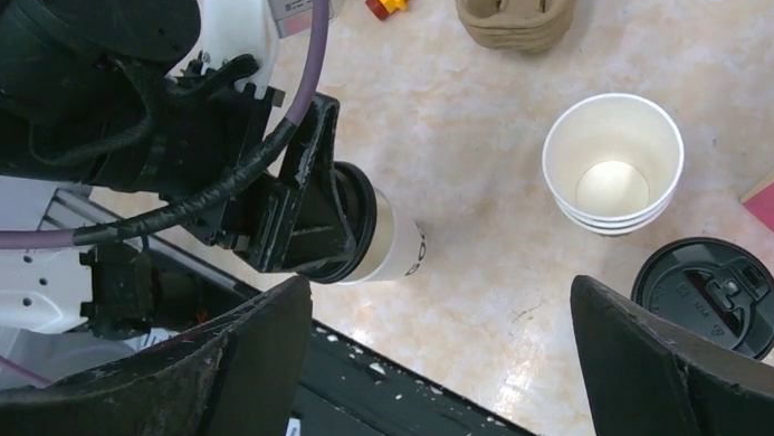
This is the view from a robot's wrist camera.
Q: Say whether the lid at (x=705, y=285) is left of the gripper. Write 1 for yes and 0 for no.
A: 0
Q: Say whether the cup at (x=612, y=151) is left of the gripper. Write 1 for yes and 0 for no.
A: 0
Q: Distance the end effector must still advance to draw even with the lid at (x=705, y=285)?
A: 8.5 cm
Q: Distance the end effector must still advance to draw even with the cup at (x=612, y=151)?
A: 22.1 cm
